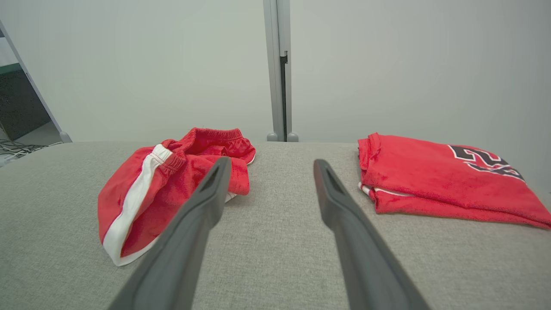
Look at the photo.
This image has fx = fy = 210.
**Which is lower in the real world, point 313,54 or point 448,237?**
point 448,237

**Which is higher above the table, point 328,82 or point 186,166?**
point 186,166

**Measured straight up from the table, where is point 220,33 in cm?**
16.8 centimetres

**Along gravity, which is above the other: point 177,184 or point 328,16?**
point 328,16

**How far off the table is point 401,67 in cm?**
6.4 centimetres

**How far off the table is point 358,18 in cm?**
18.3 centimetres

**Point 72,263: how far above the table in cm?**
0.0 centimetres

